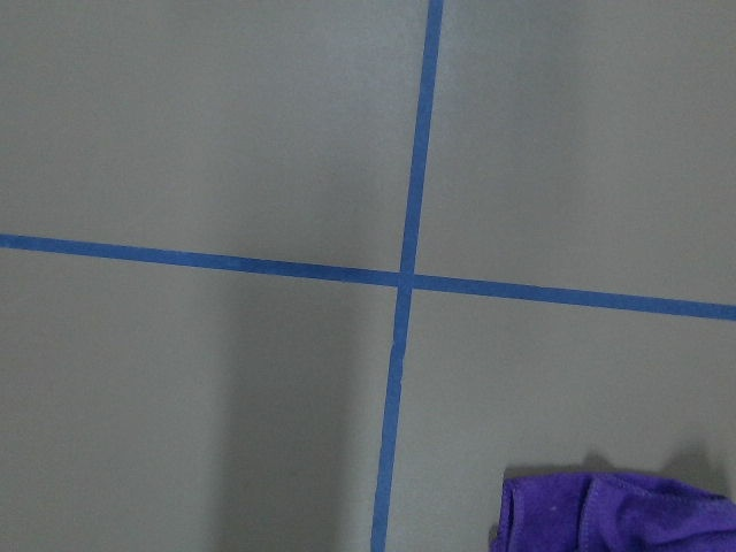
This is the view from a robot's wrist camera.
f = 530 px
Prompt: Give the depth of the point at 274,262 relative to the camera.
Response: Roughly 368 mm

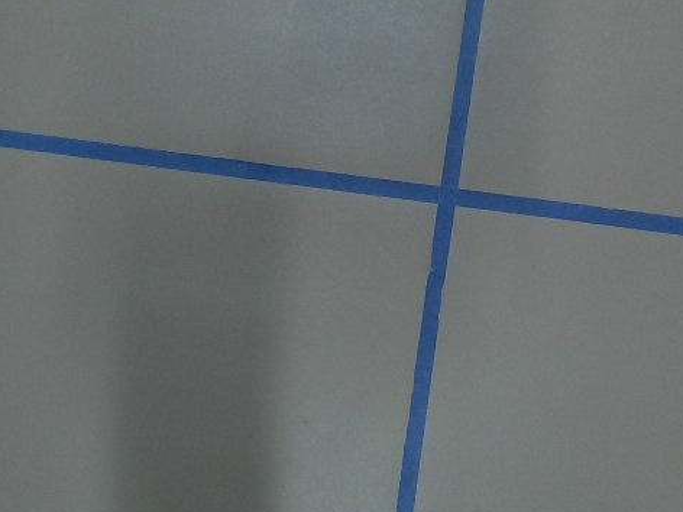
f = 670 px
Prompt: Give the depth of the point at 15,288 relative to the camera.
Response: Roughly 379 mm

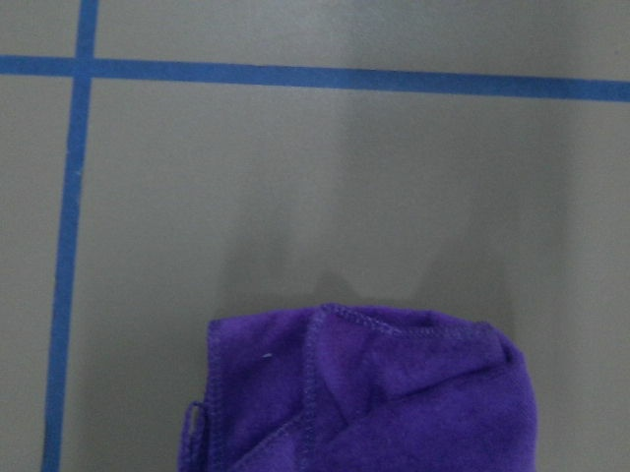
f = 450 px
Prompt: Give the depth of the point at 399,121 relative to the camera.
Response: Roughly 222 mm

